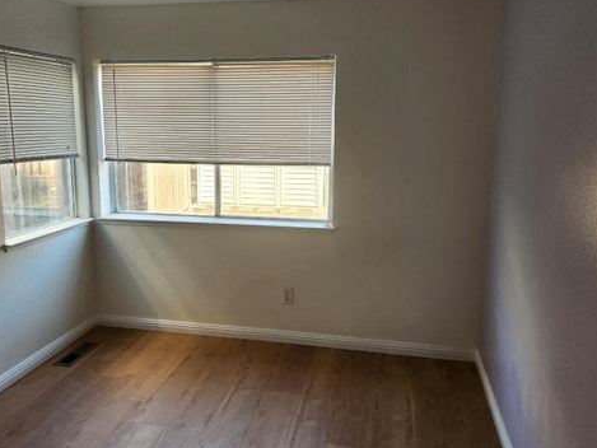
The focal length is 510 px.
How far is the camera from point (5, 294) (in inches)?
114

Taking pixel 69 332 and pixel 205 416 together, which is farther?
pixel 69 332

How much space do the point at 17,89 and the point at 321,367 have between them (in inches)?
101

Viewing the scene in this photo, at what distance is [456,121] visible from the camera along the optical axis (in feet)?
10.5

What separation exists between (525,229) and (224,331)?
7.39 feet

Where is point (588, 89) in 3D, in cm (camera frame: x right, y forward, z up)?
(89, 162, 42)

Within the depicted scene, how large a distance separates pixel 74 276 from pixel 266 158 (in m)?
1.63

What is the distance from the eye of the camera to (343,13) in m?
3.18

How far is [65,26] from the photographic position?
328cm

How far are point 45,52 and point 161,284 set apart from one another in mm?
1785

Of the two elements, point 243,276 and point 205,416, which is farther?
point 243,276

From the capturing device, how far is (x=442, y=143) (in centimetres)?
323

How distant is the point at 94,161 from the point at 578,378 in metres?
3.22

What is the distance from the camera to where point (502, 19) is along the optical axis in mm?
2996

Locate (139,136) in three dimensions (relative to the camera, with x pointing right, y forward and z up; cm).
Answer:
(-116, 358, 63)

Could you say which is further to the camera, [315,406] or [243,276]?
[243,276]

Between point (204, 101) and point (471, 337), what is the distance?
2409 mm

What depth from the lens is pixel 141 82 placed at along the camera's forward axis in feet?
11.5

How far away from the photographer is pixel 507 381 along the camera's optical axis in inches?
102

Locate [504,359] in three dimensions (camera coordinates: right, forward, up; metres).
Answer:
(1.03, 2.66, -0.68)

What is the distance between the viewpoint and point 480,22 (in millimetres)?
3048
